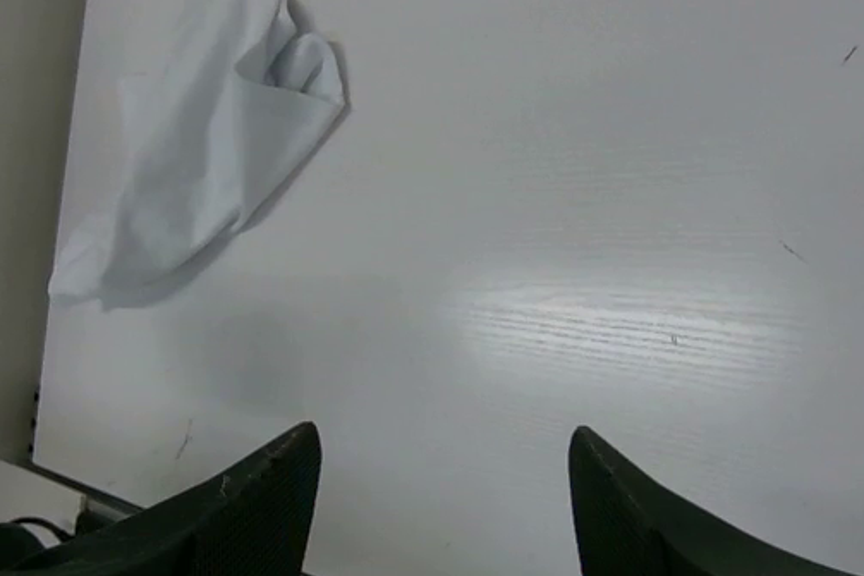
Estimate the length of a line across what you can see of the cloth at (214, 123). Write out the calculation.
Actual size ≈ 30.0 cm
Edges: (86, 298), (291, 19)
Size in pixels = √((291 - 86)² + (298 - 19)²) = 346 px
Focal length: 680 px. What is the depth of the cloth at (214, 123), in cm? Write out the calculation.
Distance = focal length × actual size / size in pixels = 680 × 30.0 / 346 = 59.0 cm
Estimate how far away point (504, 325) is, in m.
0.413
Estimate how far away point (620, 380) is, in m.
0.371
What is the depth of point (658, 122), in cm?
36.8
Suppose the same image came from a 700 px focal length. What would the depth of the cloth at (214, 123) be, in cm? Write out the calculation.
Distance = focal length × actual size / size in pixels = 700 × 30.0 / 346 = 60.7 cm
